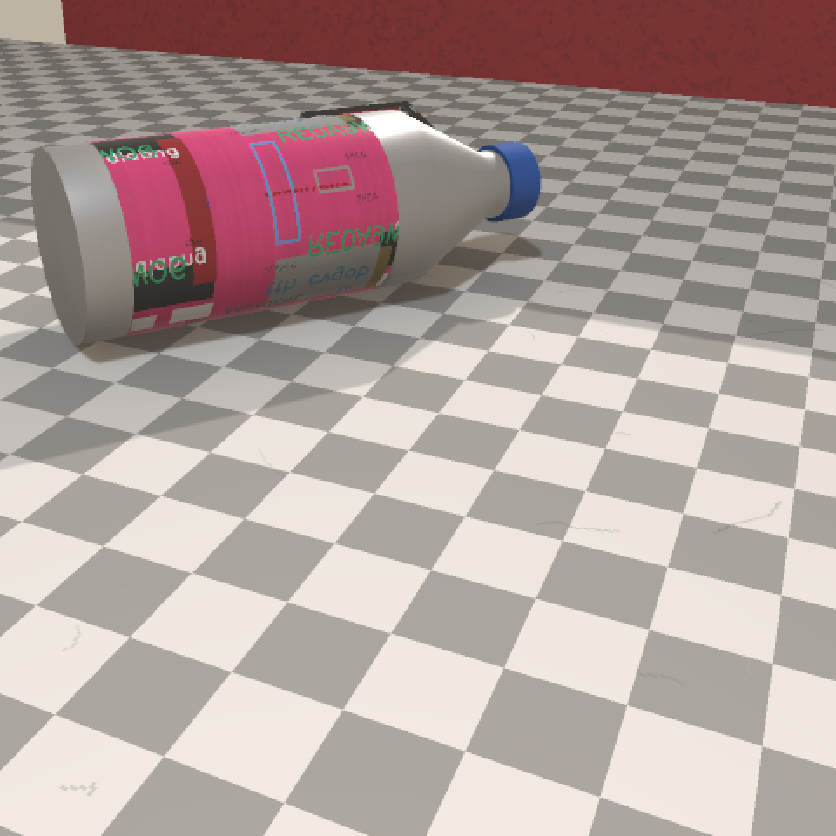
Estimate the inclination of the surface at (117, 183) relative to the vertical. ~50°
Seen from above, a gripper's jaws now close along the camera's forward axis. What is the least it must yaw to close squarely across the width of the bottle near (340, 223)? ~32°
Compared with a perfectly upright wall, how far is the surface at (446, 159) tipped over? ~36°
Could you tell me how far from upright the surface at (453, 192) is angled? ~15°
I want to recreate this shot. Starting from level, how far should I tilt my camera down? ~28°
